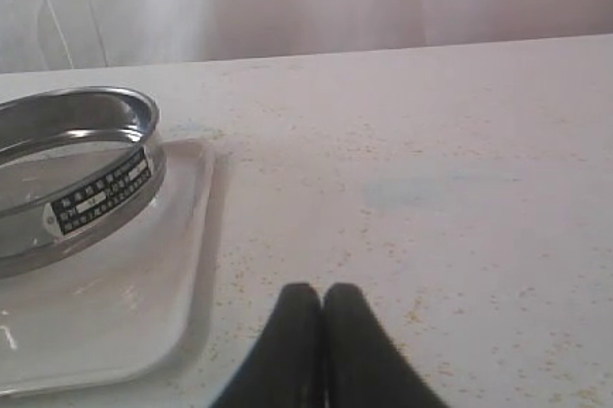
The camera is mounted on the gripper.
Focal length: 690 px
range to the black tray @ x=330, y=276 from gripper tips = not in view
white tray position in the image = x=69, y=322
